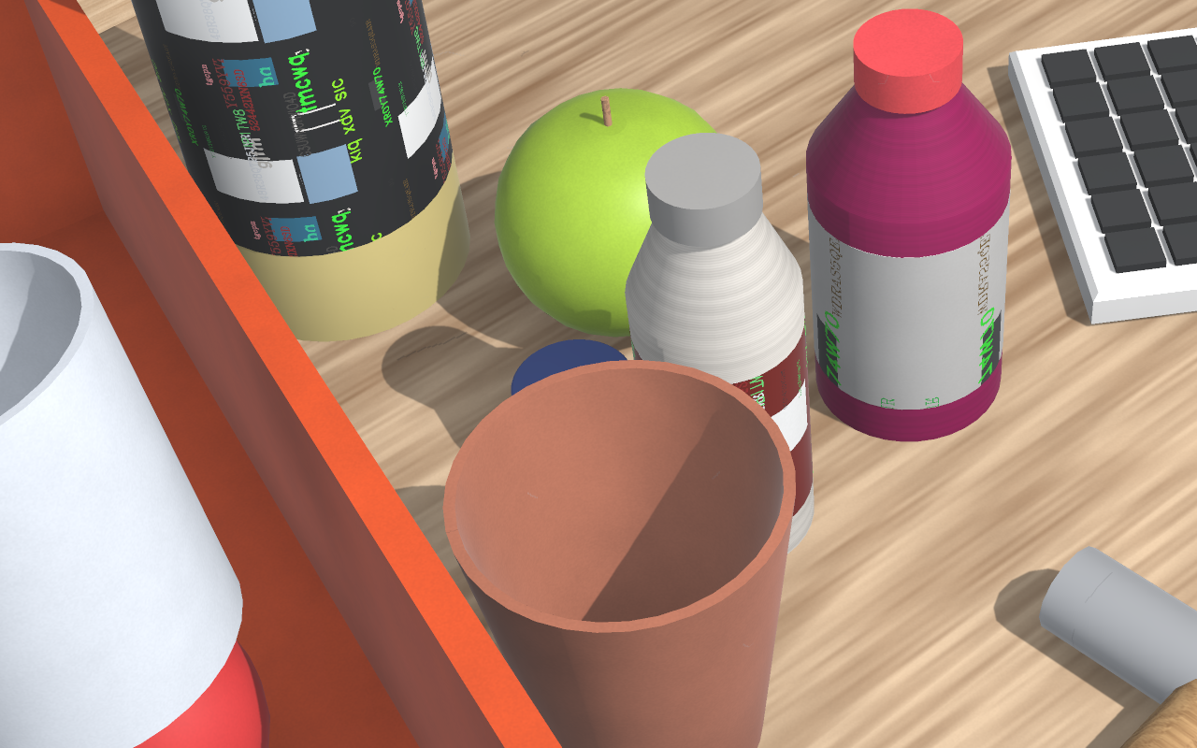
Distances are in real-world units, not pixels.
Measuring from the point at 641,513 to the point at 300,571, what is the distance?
121mm

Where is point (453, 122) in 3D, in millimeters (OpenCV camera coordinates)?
(-55, -94, 778)

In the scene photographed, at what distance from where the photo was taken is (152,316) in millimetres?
718

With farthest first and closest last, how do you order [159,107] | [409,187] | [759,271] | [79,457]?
[159,107]
[409,187]
[759,271]
[79,457]

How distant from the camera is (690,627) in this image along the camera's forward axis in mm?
487

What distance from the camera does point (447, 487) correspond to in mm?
518

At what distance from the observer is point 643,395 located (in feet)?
1.787

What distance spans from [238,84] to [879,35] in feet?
0.634

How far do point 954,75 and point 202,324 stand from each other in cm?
23.3

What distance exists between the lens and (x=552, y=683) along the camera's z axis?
20.24 inches

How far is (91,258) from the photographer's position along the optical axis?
743 millimetres

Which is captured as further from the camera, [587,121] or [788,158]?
[788,158]

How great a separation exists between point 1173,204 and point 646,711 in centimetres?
28.0

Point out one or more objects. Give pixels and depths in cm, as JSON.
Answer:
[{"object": "bottle", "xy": [908, 237], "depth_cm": 58.3}]

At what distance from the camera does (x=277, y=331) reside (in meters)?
0.537

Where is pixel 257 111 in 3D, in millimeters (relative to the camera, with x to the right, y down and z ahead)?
(-104, -80, 631)

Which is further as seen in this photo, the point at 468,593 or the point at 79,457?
the point at 468,593

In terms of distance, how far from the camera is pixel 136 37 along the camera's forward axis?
0.836 m
